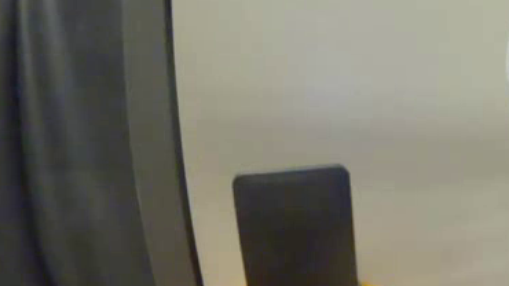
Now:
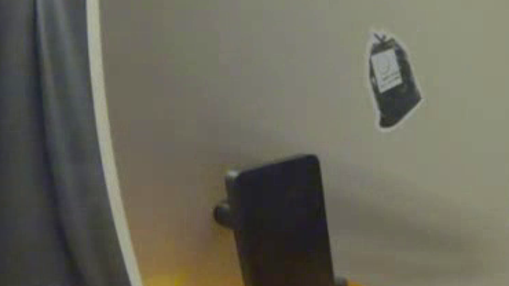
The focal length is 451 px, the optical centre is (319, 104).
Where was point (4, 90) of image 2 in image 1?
out of view
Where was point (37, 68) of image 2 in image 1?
[13, 51]
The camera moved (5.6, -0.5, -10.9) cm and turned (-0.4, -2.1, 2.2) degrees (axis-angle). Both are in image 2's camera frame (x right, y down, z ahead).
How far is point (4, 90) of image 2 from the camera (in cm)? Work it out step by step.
In image 1: out of view, so can't triangulate
Depth ≈ 63.2 cm
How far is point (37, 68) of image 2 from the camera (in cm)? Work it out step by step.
In image 1: (13, 51)
Lens distortion: too large to triangulate
Depth ≈ 69.3 cm
